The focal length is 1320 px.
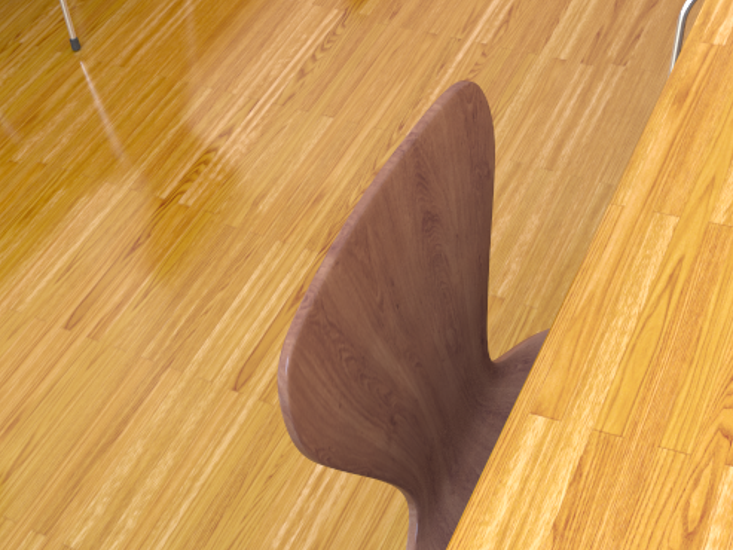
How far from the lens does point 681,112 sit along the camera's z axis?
1.22 meters

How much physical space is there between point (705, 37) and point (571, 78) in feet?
3.24

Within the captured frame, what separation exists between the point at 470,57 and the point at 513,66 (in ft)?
0.28

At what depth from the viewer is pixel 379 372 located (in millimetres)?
1094

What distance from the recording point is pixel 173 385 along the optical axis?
74.6 inches

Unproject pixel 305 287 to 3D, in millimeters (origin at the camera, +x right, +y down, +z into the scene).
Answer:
(-92, 18, 2000)

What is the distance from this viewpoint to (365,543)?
1.66 m

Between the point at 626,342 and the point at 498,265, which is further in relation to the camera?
the point at 498,265

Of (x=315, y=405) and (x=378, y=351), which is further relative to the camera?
(x=378, y=351)

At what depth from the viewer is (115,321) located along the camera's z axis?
6.58ft

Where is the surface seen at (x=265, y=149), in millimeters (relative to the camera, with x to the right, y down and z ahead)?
(-173, -216, 2256)

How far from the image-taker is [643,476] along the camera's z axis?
939mm

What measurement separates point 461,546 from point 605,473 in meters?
0.12

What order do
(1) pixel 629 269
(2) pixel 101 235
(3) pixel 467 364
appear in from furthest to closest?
(2) pixel 101 235, (3) pixel 467 364, (1) pixel 629 269

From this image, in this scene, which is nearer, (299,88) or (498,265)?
(498,265)

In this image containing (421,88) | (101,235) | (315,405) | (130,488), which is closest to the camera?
(315,405)

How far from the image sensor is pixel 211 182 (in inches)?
87.1

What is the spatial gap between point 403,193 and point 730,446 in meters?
0.33

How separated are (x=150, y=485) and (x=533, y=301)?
1.95 ft

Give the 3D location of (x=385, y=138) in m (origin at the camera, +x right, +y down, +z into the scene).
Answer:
(0.03, -0.23, 2.23)

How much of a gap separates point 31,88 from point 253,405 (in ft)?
3.17

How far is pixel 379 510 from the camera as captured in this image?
1691mm

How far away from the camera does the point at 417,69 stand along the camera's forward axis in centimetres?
236
